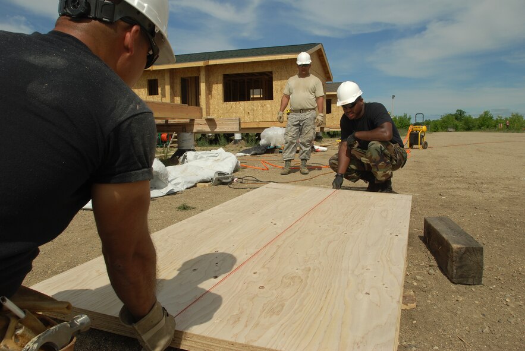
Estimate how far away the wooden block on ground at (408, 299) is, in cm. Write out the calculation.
Endpoints: (409, 289), (409, 309)
Physical span ≈ 11.4 cm
Span in the image = 309 − 289 = 20 px
Focal length ≈ 400 px
Distance = focal length × physical span / span in the image = 400 × 11.4 / 20 = 228.0 cm
